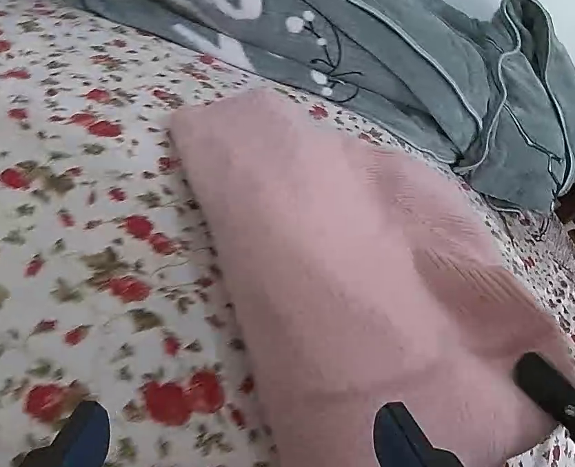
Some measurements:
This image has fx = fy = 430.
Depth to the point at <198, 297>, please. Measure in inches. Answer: 8.5
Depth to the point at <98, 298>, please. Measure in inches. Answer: 7.1
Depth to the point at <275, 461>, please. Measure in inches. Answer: 6.8
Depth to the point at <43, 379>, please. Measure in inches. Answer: 5.5
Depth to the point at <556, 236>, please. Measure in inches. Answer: 31.3
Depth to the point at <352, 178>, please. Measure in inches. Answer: 9.6
